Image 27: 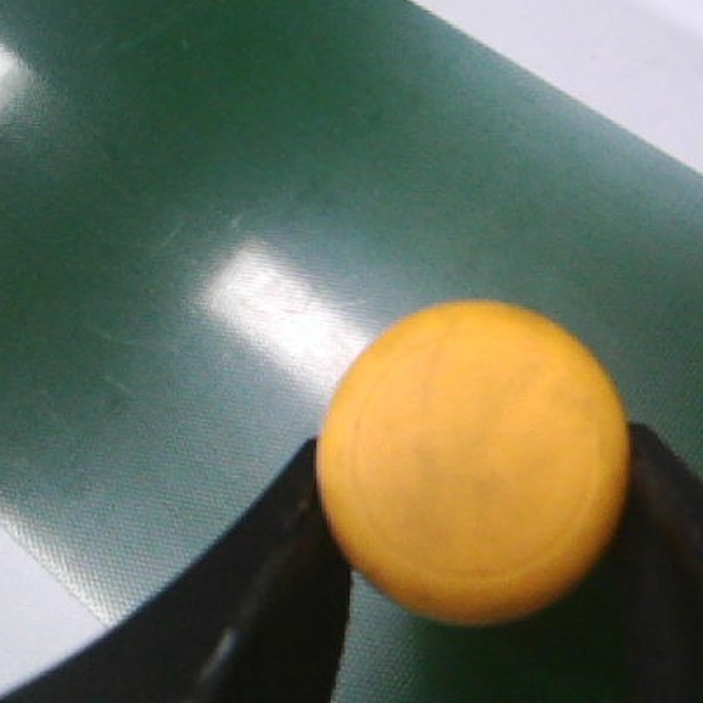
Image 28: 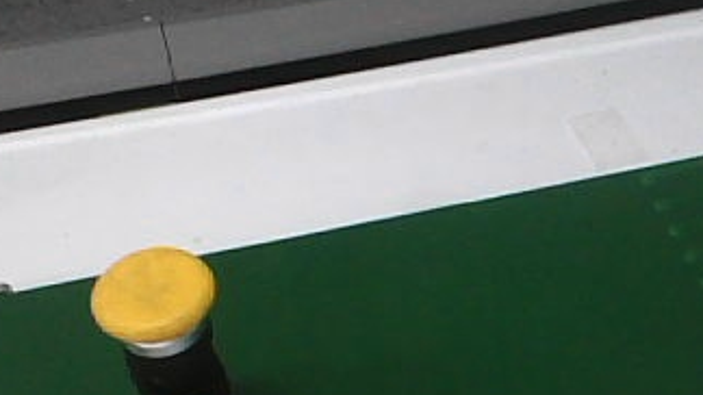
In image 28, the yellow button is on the left.
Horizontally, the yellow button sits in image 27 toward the right.
